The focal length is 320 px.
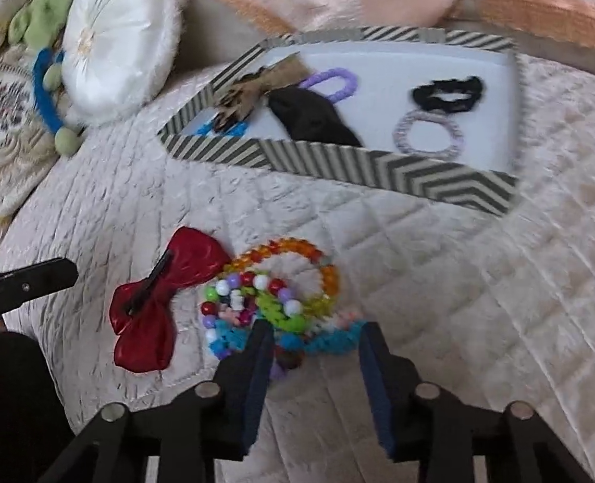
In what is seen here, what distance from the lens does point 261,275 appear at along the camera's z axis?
0.179 metres

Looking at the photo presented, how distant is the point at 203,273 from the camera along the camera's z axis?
202 millimetres

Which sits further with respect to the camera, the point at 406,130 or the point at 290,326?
the point at 406,130

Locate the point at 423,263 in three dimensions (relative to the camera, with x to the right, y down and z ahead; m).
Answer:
(0.072, 0.012, 0.171)

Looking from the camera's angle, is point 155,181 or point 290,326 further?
point 155,181

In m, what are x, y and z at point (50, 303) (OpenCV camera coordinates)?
(-0.277, 0.067, 0.273)

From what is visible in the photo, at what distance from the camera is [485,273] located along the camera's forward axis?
15.4cm

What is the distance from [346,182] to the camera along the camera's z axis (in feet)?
0.747

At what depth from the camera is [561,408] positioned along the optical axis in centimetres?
9.7

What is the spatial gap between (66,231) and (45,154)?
1.289 feet

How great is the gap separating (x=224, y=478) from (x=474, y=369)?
138 millimetres

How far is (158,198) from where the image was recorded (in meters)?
0.297

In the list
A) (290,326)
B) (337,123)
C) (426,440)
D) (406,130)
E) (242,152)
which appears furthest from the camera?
(242,152)

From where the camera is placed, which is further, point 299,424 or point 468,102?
point 468,102

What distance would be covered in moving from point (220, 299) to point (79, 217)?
29.6cm

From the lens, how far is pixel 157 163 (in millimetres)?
347

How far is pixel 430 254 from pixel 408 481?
0.123 metres

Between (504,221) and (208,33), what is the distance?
0.614 meters

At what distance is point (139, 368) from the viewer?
17.4 centimetres

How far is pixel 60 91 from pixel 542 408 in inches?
37.12

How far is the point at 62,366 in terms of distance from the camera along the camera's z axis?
0.704ft

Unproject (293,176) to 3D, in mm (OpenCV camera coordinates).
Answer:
(-3, -51, 250)

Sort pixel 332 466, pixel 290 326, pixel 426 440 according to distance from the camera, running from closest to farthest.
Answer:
1. pixel 426 440
2. pixel 332 466
3. pixel 290 326
